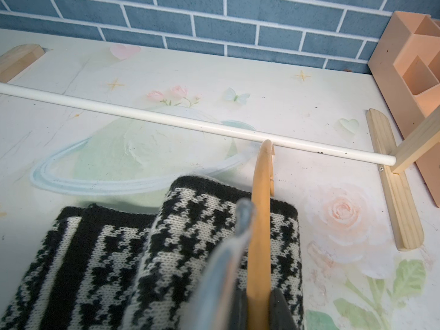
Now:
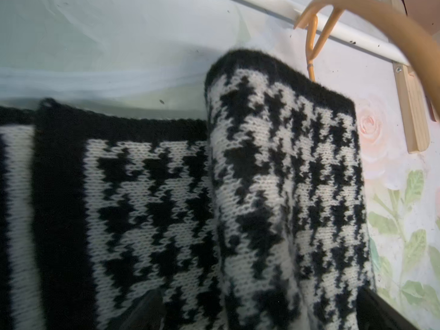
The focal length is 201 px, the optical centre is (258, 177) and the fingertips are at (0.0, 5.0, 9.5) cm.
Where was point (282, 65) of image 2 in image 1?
[212, 183]
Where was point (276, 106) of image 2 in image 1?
[198, 208]
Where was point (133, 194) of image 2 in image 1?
[116, 260]
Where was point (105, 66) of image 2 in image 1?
[141, 176]
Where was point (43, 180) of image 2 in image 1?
[74, 246]
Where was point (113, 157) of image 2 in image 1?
[114, 236]
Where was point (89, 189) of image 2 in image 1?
[93, 254]
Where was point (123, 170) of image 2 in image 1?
[116, 244]
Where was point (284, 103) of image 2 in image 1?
[207, 206]
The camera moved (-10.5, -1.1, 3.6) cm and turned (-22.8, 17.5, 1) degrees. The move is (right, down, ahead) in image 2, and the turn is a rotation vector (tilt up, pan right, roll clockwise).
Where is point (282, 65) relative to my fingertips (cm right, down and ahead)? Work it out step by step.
In image 1: (212, 183)
Lens distortion: small
Corrected for the turn = (212, 183) rotated by (22.8, -17.5, -1) degrees = (132, 95)
Shift in x = 132 - 282 = -150 px
Pixels from centre = 132 - 258 = -126 px
Depth = (focal length * move right - pixels from centre * move ahead) / shift = (201 * (-10.5) - (-126) * 3.6) / (-150) = (-2110.5 - (-453.6)) / (-150) = -1656.9 / (-150) = 11.0 cm
Right of the camera ~ 1.3 cm
Down from the camera ~ -5.8 cm
From the fingertips = (right, down, depth) - fingertips = (1.3, -5.8, 11.0) - (0.0, 5.0, 9.5) = (1.3, -10.8, 1.5) cm
Is that point where the fingertips would close? no
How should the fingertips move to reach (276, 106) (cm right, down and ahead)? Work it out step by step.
In image 1: (198, 208)
Lens distortion: small
Corrected for the turn = (198, 208) rotated by (22.8, -17.5, -1) degrees = (119, 126)
Shift in x = 119 - 276 = -157 px
Pixels from centre = 119 - 258 = -139 px
Depth = (focal length * move right - pixels from centre * move ahead) / shift = (201 * (-10.5) - (-139) * 3.6) / (-157) = (-2110.5 - (-500.4)) / (-157) = -1610.1 / (-157) = 10.3 cm
Right of the camera ~ 0.9 cm
Down from the camera ~ -3.4 cm
From the fingertips = (right, down, depth) - fingertips = (0.9, -3.4, 10.3) - (0.0, 5.0, 9.5) = (0.9, -8.4, 0.8) cm
Is that point where the fingertips would close? no
